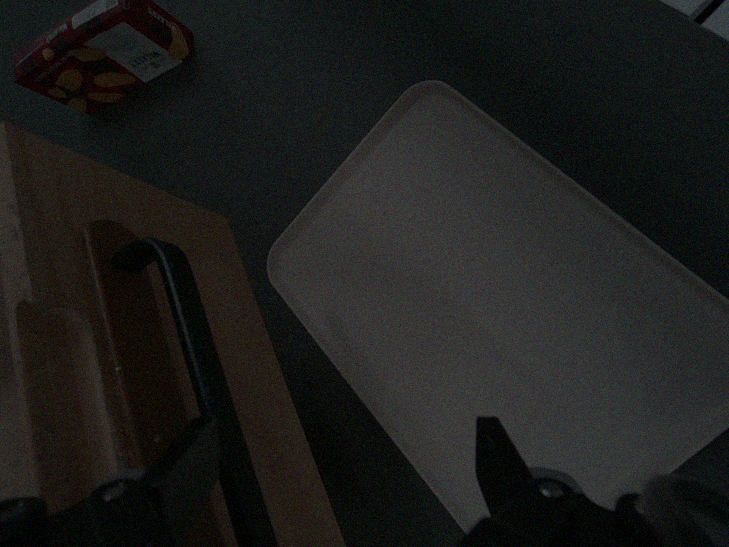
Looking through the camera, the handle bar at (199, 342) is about 0.188 m away.
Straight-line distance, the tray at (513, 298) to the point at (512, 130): 0.152 m.
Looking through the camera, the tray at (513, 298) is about 0.378 m away.
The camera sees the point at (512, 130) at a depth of 0.397 m.
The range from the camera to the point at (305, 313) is 0.455 m.
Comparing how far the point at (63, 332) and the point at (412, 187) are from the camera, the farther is the point at (412, 187).
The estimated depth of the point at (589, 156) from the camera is 0.368 m.
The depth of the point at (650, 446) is 0.323 m.
